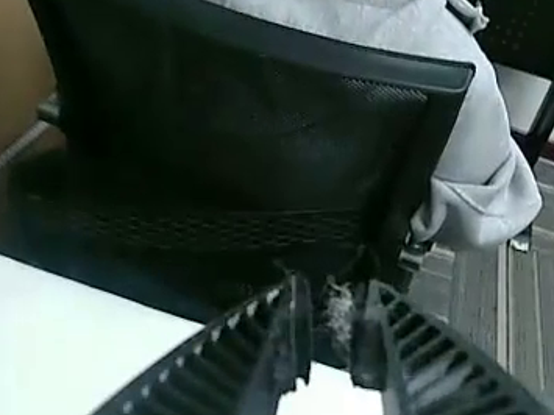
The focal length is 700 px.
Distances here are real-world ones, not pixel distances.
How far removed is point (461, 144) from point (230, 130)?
233 millimetres

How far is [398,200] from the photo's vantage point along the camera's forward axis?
2.263 ft

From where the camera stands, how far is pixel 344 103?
60.5cm

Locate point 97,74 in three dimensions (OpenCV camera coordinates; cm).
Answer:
(-17.2, -13.0, 70.5)

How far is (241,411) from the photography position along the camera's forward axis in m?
0.101

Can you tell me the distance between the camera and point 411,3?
60.3 centimetres

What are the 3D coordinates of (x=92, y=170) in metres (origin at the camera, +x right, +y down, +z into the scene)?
(-0.216, -0.044, 0.864)

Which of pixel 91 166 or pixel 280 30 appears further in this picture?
pixel 91 166

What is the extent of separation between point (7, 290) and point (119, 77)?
24.0 centimetres

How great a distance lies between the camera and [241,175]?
0.710 meters

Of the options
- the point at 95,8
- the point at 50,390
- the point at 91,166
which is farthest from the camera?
the point at 91,166

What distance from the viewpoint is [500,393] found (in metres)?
0.098

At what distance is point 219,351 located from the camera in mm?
112

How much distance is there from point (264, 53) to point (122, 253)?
1.180 feet

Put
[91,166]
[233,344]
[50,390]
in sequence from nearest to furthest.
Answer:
[233,344], [50,390], [91,166]

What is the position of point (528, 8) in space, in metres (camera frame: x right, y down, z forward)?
(0.542, -0.431, 1.466)

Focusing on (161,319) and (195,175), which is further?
(195,175)

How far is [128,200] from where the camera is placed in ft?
2.716

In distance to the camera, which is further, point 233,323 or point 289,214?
point 289,214

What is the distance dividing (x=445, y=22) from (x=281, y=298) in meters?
0.547

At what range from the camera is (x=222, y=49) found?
23.70 inches

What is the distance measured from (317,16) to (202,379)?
0.521m

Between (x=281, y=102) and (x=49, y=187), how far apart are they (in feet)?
1.233
